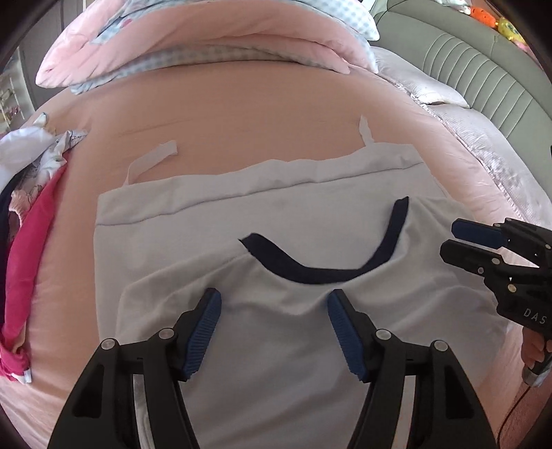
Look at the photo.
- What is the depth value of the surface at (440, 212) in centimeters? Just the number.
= 15.7
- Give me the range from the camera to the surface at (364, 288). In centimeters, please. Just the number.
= 12.4
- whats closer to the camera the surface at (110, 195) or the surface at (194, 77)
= surface at (110, 195)
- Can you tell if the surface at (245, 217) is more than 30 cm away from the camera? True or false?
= false
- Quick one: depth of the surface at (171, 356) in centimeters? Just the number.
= 6.3
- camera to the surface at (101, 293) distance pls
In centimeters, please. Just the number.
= 10.5
